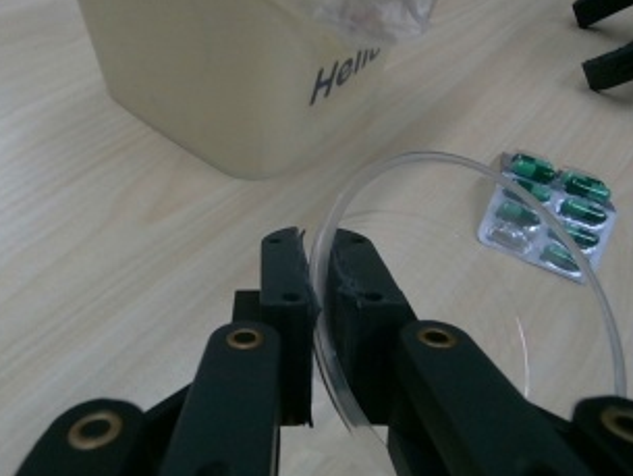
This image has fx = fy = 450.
> Say the depth of the bin at (x=254, y=71). Measure in inches. Just the number.
7.6
> Point (x=152, y=117) closer than 7 inches to the lens? (yes/no)
No
> Give a pixel on the blister pack, and its distance along the optical axis in inches.
(x=582, y=210), 9.5 inches
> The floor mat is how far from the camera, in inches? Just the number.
No floor mat in this image
